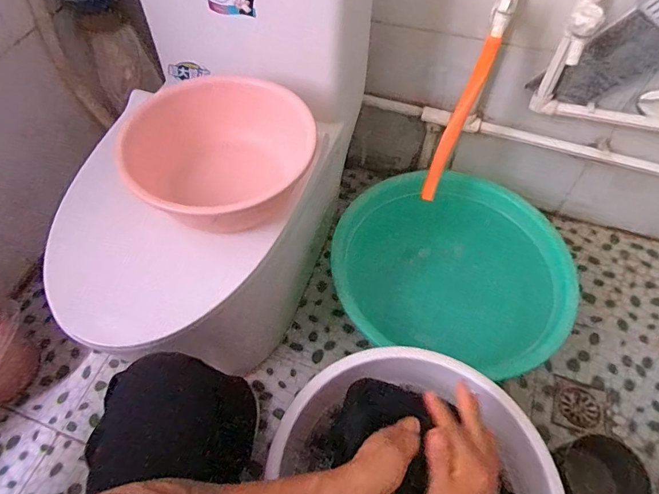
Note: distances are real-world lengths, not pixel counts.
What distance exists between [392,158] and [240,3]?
2.104 feet

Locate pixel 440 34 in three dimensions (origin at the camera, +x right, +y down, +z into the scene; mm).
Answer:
(234, -449, 922)

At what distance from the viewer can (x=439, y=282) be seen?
937mm

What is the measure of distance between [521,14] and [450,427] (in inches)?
29.67

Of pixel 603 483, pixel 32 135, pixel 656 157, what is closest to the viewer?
pixel 603 483

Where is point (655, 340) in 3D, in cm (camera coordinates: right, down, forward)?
(72.3, 20.7, 99.7)

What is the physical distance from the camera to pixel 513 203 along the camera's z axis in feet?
3.169

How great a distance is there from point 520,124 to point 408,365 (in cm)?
67.3

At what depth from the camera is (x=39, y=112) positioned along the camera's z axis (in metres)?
1.089

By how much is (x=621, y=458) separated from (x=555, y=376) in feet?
0.600

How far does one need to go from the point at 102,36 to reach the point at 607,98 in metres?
1.119

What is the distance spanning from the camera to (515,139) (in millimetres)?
1035

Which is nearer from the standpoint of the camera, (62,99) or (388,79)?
(388,79)

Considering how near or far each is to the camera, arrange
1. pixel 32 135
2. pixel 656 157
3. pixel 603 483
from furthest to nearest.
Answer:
pixel 32 135
pixel 656 157
pixel 603 483

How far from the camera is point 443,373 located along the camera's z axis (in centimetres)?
61.0

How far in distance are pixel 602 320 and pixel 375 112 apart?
74.1 centimetres

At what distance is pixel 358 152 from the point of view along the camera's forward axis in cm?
121.6

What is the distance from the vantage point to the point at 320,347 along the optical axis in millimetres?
988

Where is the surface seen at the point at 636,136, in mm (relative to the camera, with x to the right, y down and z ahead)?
(635, -229, 925)

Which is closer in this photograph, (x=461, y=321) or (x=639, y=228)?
(x=461, y=321)

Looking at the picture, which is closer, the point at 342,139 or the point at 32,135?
the point at 342,139

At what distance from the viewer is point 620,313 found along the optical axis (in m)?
1.030

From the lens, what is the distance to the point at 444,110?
101.0 centimetres
